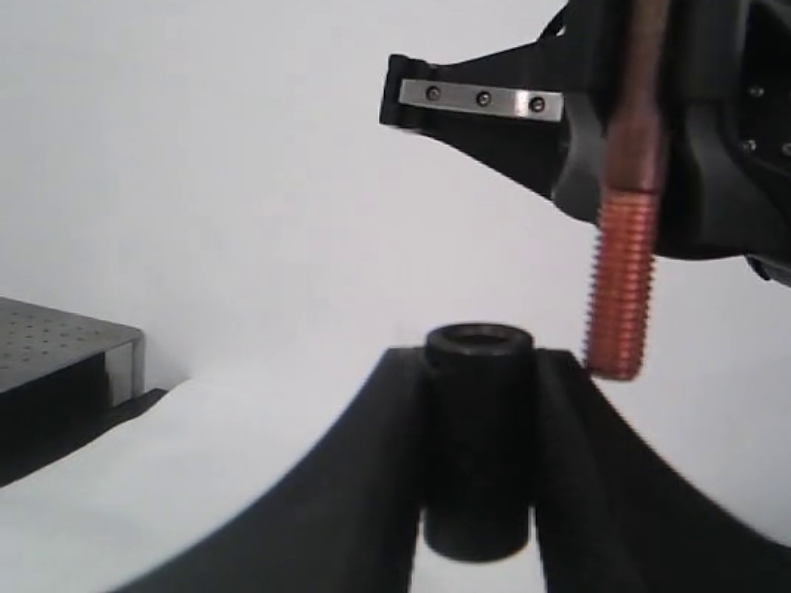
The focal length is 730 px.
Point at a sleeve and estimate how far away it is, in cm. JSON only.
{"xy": [480, 435], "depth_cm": 10.2}
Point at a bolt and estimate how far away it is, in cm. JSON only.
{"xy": [627, 241], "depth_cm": 13.4}
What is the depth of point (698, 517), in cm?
7.2
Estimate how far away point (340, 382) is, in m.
0.771
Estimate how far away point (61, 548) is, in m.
0.556
